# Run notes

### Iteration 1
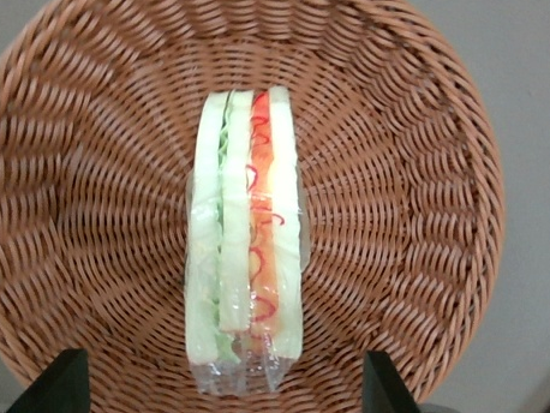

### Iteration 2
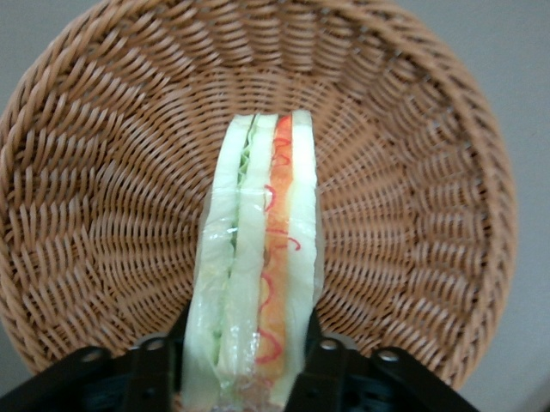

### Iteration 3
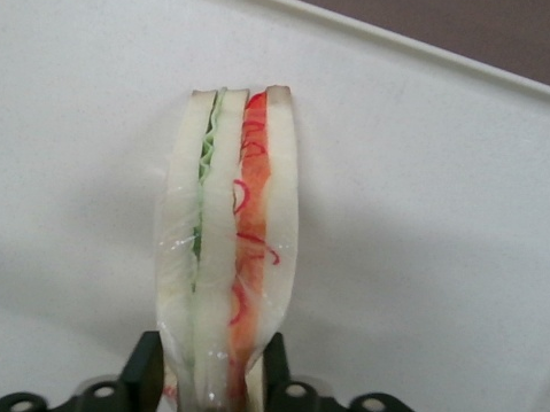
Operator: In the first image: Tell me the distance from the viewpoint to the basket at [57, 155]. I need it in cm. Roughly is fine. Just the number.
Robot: 28
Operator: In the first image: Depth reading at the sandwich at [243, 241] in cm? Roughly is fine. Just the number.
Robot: 20
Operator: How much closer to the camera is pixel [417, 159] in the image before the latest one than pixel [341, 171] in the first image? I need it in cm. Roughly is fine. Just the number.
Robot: 8
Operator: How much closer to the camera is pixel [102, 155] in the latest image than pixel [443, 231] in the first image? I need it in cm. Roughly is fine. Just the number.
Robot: 6
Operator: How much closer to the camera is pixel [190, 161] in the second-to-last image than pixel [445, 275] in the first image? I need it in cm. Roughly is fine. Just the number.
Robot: 5
